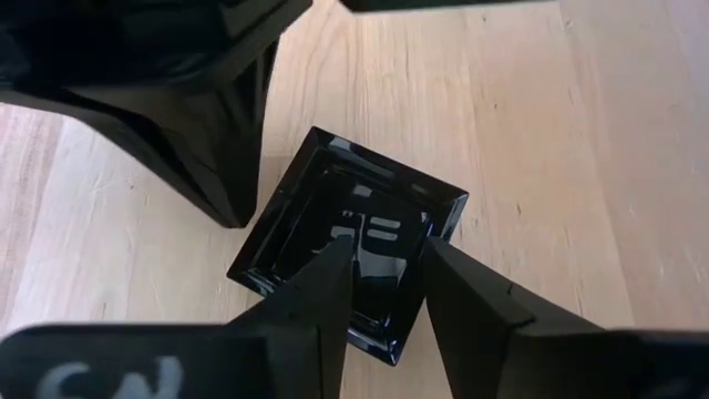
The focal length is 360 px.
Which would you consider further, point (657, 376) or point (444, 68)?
point (444, 68)

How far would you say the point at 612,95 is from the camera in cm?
15.9

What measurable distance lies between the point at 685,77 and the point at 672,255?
0.274 feet

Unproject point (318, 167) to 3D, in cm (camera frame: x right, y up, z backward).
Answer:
(-1.4, 1.3, -14.6)

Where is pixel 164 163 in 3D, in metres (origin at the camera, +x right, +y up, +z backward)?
(-0.054, 0.011, -0.103)

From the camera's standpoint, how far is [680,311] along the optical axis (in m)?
0.13

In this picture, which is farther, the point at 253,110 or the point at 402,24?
the point at 402,24

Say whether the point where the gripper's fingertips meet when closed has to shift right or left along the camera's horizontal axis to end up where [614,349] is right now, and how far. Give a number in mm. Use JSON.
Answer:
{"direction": "right", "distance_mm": 17}

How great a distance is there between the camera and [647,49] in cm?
16.5

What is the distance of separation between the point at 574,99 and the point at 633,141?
0.097 feet

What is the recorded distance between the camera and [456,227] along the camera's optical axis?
14.4 centimetres

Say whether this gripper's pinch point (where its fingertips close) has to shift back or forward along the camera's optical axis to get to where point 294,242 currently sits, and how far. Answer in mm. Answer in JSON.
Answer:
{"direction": "forward", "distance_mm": 30}

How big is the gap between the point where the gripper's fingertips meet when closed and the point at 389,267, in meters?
0.03

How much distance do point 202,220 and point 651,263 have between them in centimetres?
17.7

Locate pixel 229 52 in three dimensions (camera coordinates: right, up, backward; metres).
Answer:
(-0.023, 0.028, -0.067)

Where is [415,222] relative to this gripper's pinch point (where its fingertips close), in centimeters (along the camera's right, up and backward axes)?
(1.4, 1.0, -3.0)

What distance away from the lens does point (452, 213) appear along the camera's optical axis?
139 millimetres

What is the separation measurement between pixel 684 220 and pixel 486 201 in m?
0.08

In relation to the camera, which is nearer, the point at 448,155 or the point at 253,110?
the point at 253,110

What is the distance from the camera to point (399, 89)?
0.541 ft

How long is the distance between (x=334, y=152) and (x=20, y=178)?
0.461 ft

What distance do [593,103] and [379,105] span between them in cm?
9.4

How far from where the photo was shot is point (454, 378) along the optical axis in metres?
0.08

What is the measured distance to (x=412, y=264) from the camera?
13.4 cm

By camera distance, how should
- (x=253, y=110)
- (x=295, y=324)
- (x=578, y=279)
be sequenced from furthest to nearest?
(x=578, y=279) > (x=253, y=110) > (x=295, y=324)

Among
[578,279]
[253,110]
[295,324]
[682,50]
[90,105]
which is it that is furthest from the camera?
[682,50]

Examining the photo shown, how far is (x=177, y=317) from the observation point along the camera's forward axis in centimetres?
13.7
